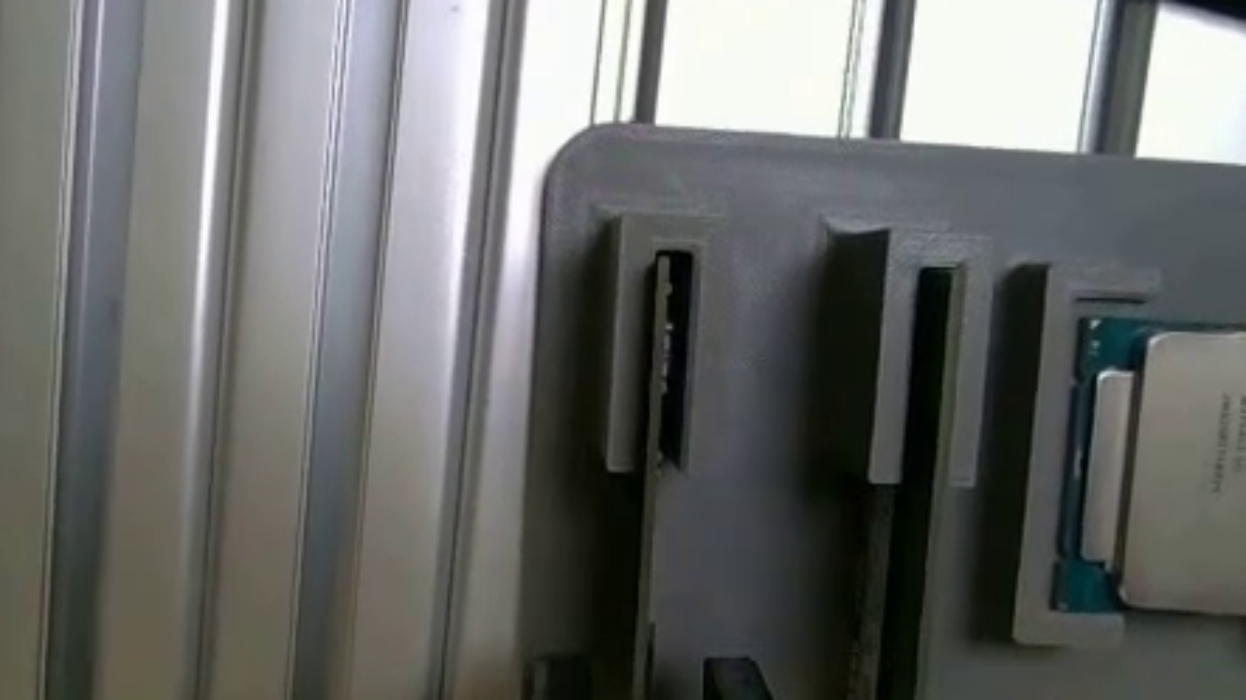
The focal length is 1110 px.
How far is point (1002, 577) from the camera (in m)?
0.173
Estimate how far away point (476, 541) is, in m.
0.178
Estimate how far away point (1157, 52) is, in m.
0.178
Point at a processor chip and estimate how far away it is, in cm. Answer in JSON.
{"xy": [1236, 454], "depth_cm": 16.3}
